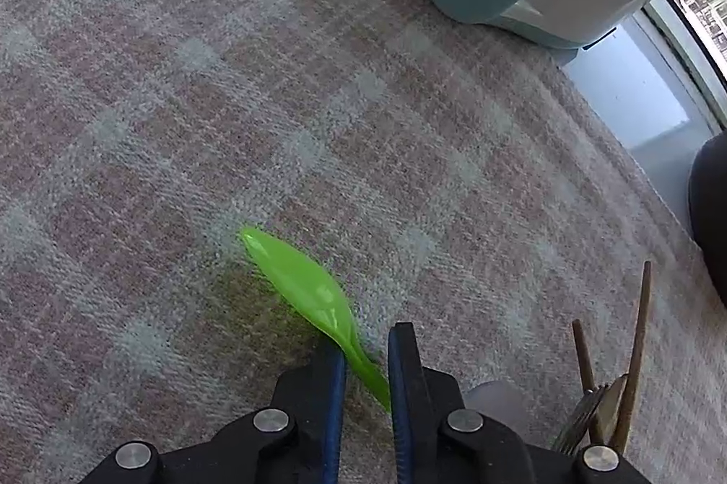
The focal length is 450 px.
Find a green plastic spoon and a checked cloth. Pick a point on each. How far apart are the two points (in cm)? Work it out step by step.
Green plastic spoon: pixel (302, 283), depth ≈ 11.3 cm
Checked cloth: pixel (74, 91), depth ≈ 11.1 cm
Offset in the image plane ≈ 9.1 cm
Depth offset = 11.3 - 11.1 = 0.2 cm
Distance = √(offset in the image plane² + depth offset²) = √(9.1² + 0.2²) = 9.1 cm
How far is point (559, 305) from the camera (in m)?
0.17
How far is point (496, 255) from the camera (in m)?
0.16
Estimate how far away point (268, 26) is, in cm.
14.6
